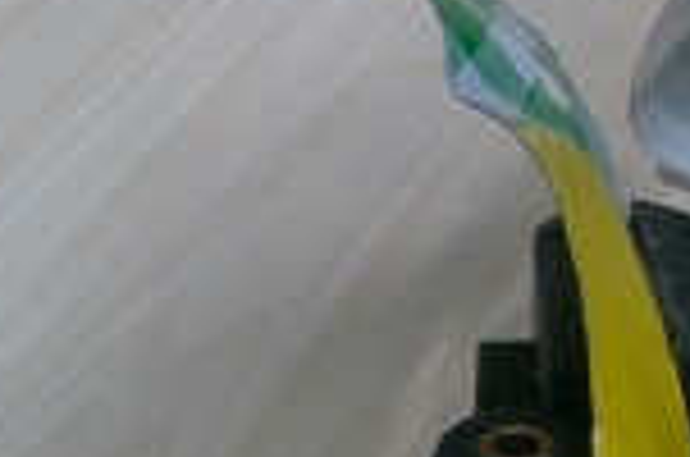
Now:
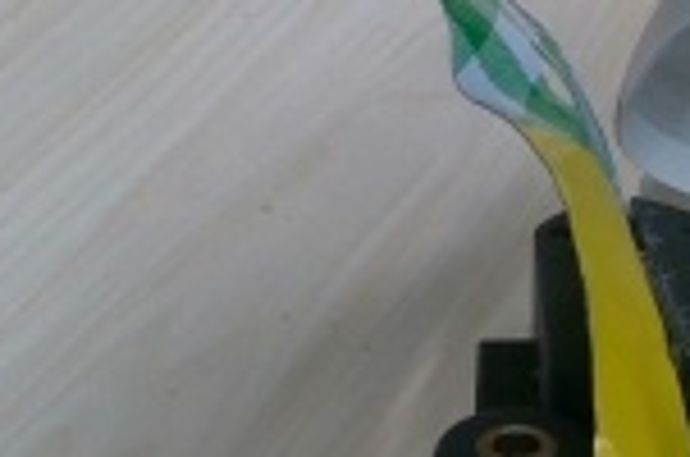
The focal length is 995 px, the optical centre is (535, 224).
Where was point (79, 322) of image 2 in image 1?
[86, 309]
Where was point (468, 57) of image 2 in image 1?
[462, 61]
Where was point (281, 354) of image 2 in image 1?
[291, 338]
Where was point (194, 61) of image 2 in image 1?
[193, 35]
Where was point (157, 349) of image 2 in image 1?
[166, 336]
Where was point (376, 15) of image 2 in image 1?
out of view
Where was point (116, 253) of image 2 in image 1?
[120, 238]
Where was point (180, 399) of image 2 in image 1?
[191, 386]
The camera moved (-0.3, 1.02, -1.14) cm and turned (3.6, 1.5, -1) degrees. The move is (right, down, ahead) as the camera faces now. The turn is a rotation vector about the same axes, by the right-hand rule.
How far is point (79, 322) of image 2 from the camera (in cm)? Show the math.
In image 1: (86, 309)
Lens distortion: small
Without the rotation = (86, 309) rotated by (-3.6, -1.5, 1) degrees = (49, 366)
Disparity in y = 366 - 322 = 44 px
Pixels from centre = 366 - 224 = 142 px
Depth = (focal length * move down - pixels from centre * move ahead) / disparity = (995 * 1.02 - 142 * (-1.14)) / 44 = (1014.9 - (-161.88)) / 44 = 1176.78 / 44 = 26.7 cm
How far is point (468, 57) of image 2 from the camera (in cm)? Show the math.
In image 1: (462, 61)
Lens distortion: small
Without the rotation = (462, 61) rotated by (-3.6, -1.5, 1) degrees = (439, 123)
Disparity in y = 123 - 57 = 66 px
Pixels from centre = 123 - 224 = -101 px
Depth = (focal length * move down - pixels from centre * move ahead) / disparity = (995 * 1.02 - (-101) * (-1.14)) / 66 = (1014.9 - 115.14) / 66 = 899.76 / 66 = 13.6 cm
